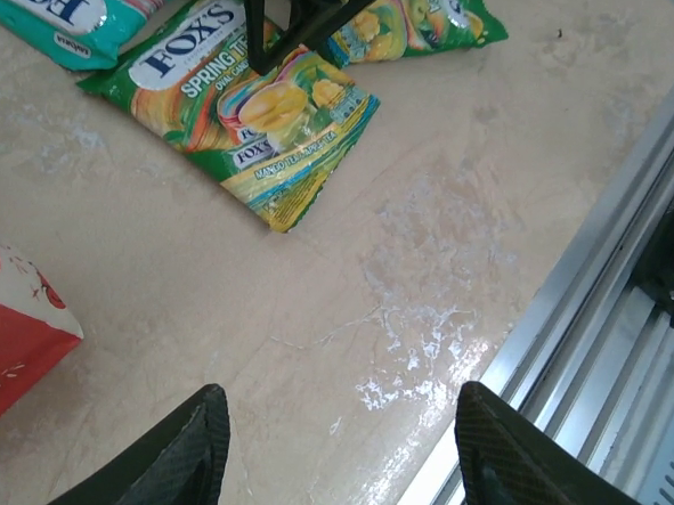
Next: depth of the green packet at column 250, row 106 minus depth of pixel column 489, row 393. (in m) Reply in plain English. Behind pixel column 489, row 393, at a greater camera distance, sits the green packet at column 250, row 106, by 0.208 m.
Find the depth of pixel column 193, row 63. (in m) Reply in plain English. From the lens, pixel column 193, row 63 is about 0.292 m away.
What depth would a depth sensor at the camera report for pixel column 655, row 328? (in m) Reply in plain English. The depth of pixel column 655, row 328 is 0.358 m.
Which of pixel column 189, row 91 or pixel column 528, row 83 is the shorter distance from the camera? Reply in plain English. Looking at pixel column 189, row 91 and pixel column 528, row 83, what sits nearer the lens is pixel column 189, row 91.
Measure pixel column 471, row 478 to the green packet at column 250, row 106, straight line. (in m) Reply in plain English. The estimated distance from the green packet at column 250, row 106 to pixel column 471, row 478 is 0.264 m.
